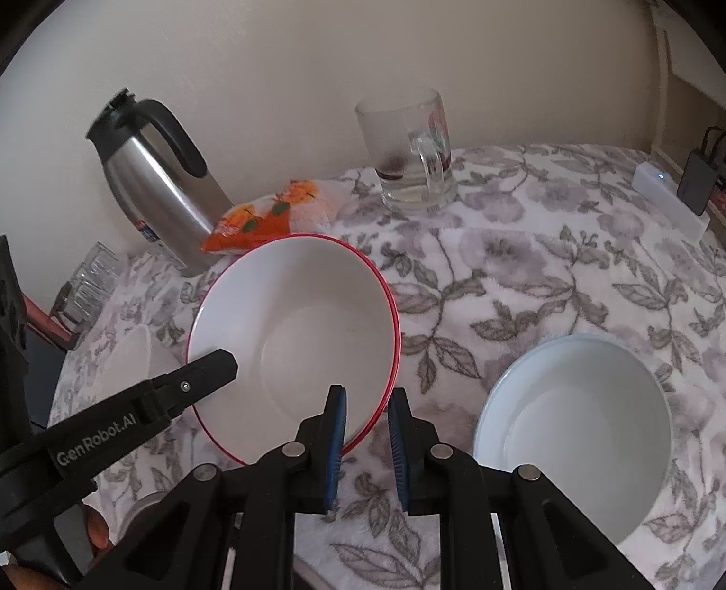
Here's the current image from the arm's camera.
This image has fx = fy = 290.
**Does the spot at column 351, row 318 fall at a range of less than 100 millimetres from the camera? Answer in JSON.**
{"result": false}

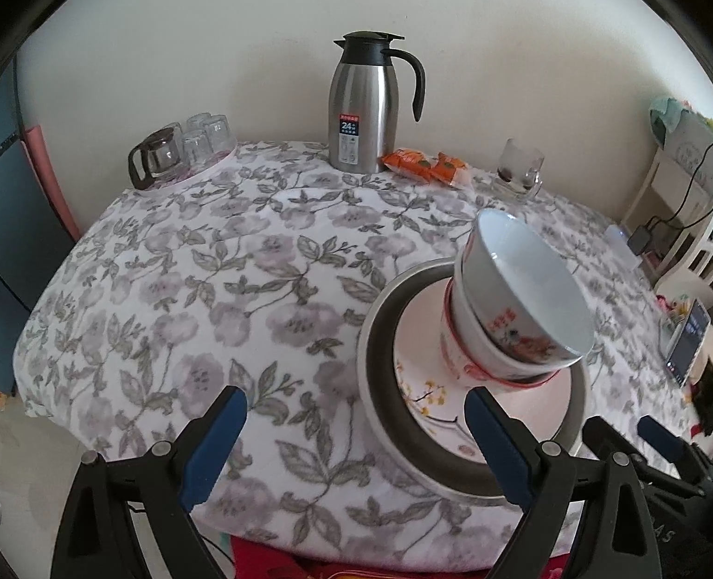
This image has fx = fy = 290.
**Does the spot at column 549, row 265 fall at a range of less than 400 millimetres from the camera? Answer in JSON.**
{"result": true}

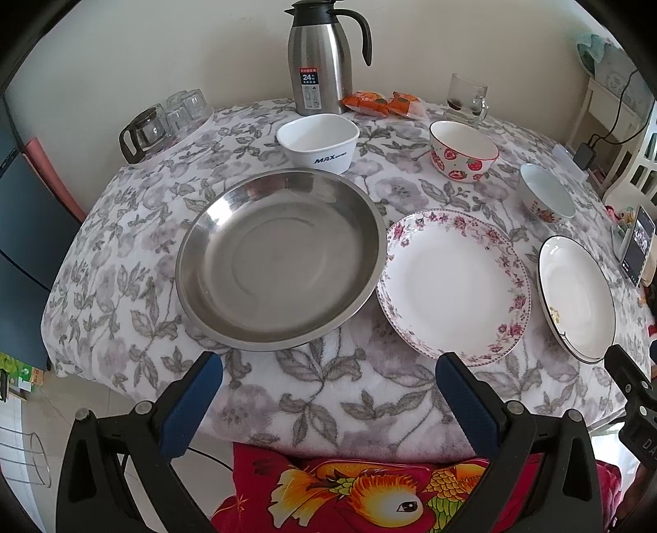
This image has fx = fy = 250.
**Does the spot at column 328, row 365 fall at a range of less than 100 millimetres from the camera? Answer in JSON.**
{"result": false}

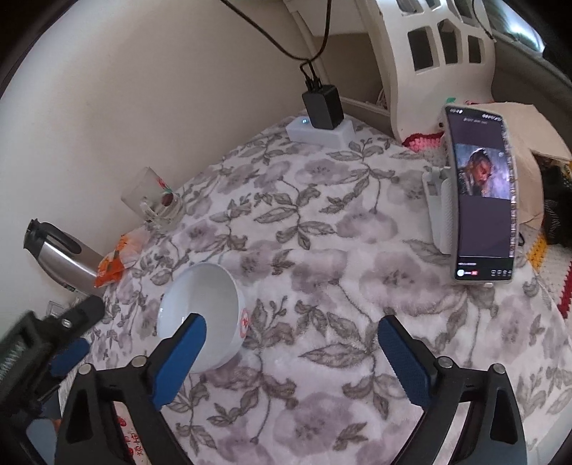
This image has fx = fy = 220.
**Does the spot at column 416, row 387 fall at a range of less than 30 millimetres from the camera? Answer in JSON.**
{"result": false}

